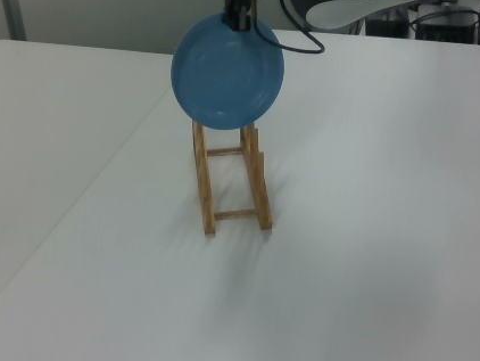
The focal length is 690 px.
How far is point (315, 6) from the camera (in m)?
0.861
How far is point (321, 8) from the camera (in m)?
0.859
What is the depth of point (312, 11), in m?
0.870
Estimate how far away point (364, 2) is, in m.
0.849
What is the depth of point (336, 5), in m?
0.851
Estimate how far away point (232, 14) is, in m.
1.114
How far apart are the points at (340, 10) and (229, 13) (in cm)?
29.7
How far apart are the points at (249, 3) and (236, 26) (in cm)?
4.0
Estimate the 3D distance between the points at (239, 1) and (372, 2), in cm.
25.3
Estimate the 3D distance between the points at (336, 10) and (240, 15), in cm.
23.5
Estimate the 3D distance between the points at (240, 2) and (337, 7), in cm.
22.7
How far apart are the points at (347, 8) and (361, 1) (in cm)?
1.8
